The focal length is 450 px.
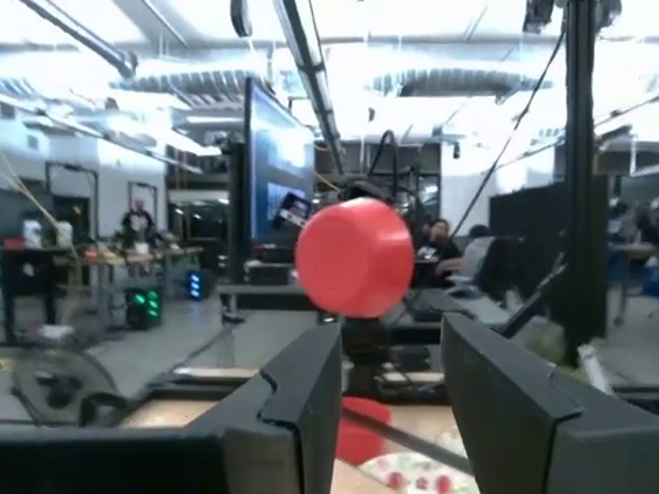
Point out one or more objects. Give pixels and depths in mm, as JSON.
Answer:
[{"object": "held bowl", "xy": [353, 257], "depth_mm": 435}]

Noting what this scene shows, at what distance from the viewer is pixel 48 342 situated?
147.43 inches

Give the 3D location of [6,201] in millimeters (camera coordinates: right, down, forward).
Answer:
(-2682, -381, 3753)

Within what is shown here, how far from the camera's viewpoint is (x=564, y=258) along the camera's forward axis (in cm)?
72.4

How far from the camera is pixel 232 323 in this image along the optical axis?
125.7 centimetres

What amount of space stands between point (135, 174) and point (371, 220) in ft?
17.979

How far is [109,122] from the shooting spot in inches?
202.51

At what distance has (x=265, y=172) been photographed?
121.5 cm

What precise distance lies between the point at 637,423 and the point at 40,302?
4.792 m

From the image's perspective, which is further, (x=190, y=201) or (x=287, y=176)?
(x=190, y=201)

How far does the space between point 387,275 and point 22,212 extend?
14.138 feet

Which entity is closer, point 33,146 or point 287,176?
point 287,176

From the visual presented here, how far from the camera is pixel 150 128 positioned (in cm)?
539.5

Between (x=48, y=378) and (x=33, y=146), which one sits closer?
(x=48, y=378)

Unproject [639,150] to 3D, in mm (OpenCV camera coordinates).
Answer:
(3276, -1025, 4552)

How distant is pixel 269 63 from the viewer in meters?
4.480

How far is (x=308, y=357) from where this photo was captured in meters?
0.081

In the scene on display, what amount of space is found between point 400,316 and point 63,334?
3688 mm
